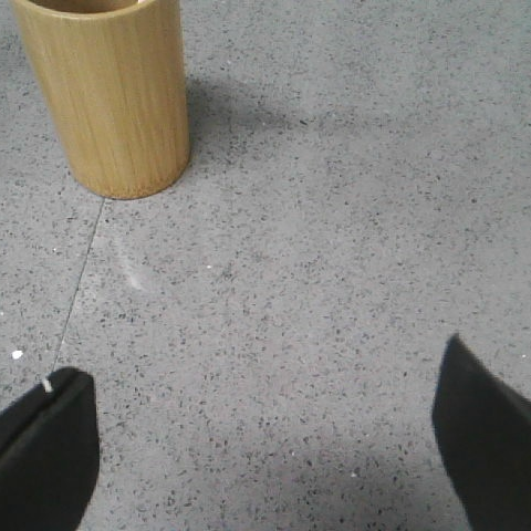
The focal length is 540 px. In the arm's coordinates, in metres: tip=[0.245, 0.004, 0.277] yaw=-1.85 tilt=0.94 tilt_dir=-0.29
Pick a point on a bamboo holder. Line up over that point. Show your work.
Bamboo holder: at (106, 60)
Spot straight below the gripper: (260, 516)
Gap right in the image ≈ -0.069 m
Gap up in the image ≈ 0.180 m
Image right, in the arm's axes = (cos(yaw), sin(yaw)) = (cos(-1.85), sin(-1.85)) = (-0.276, -0.961)
Image up, in the arm's axes = (-sin(yaw), cos(yaw)) = (0.961, -0.276)
Move = gap right * image right + gap up * image up = -0.069 * (-0.276, -0.961) + 0.180 * (0.961, -0.276) = (0.192, 0.017) m
Goal = tip + move = (0.245, 0.004) + (0.192, 0.017) = (0.437, 0.021) m
Distance to move = sqrt(0.192^2 + 0.017^2) = 0.193 m
Lined up before moving (within 0.02 m)? 0.193 >= 0.02, so no
